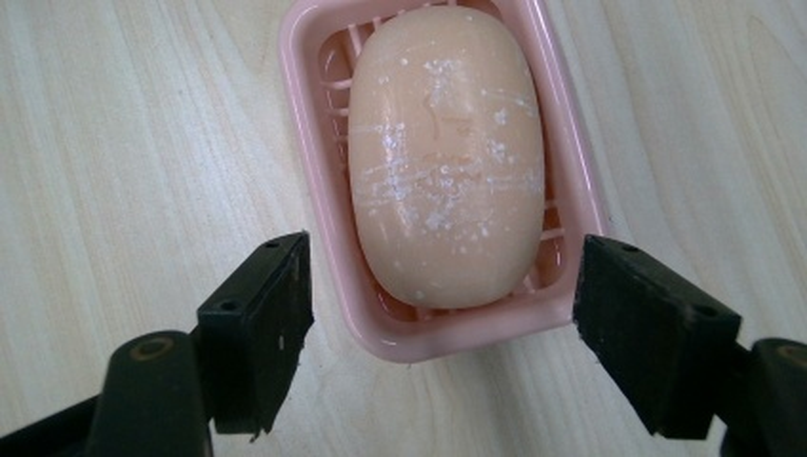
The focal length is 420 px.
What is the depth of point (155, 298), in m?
0.164
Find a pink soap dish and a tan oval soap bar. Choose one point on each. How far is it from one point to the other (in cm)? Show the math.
Pink soap dish: at (408, 334), depth ≈ 12.6 cm
Tan oval soap bar: at (446, 147), depth ≈ 11.5 cm
Difference across the image ≈ 5.6 cm
Depth difference = 12.6 - 11.5 = 1.1 cm
Total distance = sqrt(difference across the image^2 + depth difference^2) = sqrt(5.6^2 + 1.1^2) = 5.7 cm
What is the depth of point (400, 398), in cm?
15.7
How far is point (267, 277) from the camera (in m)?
0.074
